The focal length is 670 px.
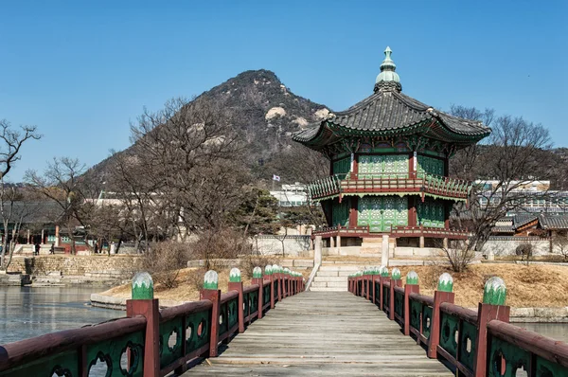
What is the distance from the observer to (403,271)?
3003 cm

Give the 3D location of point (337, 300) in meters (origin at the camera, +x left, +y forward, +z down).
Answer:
(-1.63, 20.41, 3.42)

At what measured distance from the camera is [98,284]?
2185 inches

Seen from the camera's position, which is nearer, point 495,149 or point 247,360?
point 247,360

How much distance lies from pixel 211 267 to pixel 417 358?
23030 millimetres

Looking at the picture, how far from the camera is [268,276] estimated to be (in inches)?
670

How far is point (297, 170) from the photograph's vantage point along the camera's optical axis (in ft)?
205

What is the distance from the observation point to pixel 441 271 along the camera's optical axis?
29375 mm

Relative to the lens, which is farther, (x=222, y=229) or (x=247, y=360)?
(x=222, y=229)

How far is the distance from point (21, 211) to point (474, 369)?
2919 inches

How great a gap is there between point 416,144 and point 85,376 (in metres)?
36.8

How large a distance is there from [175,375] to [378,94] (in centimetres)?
3831

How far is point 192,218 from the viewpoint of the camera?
5100 cm

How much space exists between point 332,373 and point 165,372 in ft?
6.74

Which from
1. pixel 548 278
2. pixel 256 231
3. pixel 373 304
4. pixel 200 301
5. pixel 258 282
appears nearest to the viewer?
pixel 200 301

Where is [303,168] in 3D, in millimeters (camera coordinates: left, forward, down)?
(-1771, 61062, -1857)

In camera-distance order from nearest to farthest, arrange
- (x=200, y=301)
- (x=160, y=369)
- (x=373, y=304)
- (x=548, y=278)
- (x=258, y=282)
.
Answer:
(x=160, y=369), (x=200, y=301), (x=258, y=282), (x=373, y=304), (x=548, y=278)

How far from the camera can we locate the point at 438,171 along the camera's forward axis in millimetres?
42281

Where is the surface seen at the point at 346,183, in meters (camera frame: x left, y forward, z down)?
(-3.73, 40.25, -0.31)

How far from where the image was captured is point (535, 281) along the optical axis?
92.9ft

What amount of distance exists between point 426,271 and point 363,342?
19.7m

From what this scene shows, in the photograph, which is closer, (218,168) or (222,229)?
(222,229)

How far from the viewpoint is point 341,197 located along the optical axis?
40.5 m
